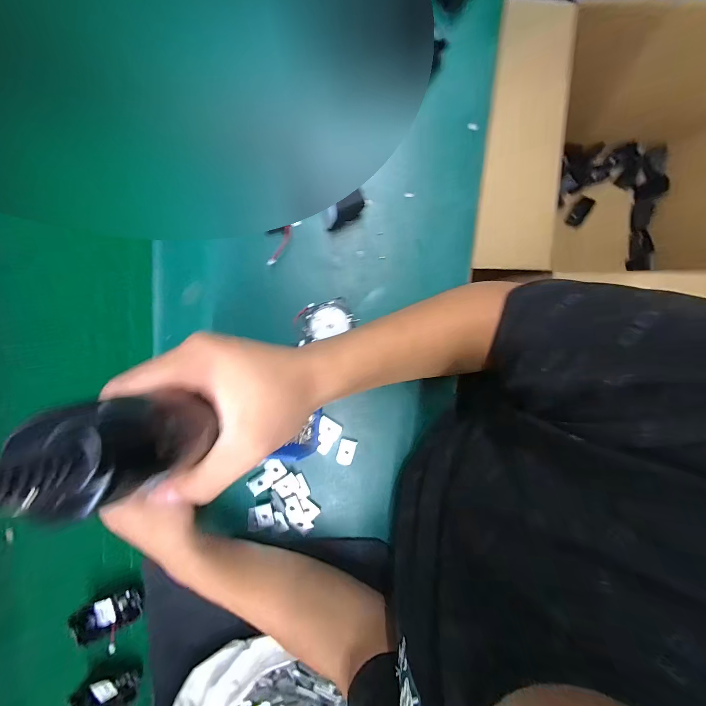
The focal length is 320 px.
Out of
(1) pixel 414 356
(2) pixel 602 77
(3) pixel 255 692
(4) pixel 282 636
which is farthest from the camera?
(2) pixel 602 77

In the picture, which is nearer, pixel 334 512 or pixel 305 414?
pixel 305 414

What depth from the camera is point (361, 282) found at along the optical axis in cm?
36.1

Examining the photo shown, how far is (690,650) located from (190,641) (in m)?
0.499

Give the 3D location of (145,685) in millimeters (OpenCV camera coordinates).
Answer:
(-272, 436, 419)

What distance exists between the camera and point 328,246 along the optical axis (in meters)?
0.351

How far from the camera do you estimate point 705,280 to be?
52.9 cm

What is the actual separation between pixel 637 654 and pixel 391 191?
1.225 ft

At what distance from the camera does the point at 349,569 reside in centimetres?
38.4

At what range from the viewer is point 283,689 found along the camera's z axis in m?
0.369

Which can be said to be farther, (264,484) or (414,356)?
(264,484)

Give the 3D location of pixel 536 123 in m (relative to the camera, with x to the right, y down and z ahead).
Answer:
(0.266, -0.333, 0.463)

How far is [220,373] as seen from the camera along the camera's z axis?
16.6 centimetres

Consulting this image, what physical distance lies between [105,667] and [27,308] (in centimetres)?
46.8

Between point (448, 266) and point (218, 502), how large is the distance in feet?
1.226

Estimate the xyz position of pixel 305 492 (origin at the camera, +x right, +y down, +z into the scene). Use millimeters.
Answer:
(-57, 168, 384)

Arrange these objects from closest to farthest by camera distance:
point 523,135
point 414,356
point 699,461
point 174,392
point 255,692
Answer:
point 699,461
point 174,392
point 414,356
point 255,692
point 523,135

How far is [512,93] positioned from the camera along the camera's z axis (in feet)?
1.546

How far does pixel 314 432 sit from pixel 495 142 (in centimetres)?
52.2

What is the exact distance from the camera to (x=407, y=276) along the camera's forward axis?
1.186ft

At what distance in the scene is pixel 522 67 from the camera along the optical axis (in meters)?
0.453

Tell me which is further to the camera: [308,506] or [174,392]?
[308,506]

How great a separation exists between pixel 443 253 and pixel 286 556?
0.398 meters
